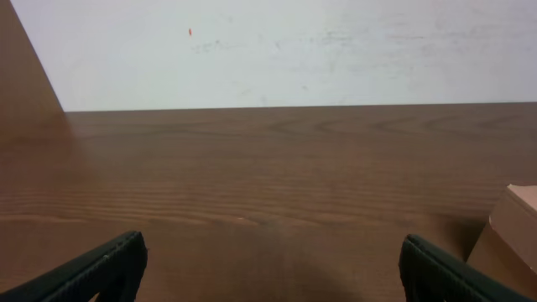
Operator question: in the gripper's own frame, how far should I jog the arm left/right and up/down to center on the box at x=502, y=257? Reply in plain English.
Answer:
Shift 7.5 inches to the right and 4.1 inches down.
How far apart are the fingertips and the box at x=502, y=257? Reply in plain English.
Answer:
Looks like 9.3 inches.
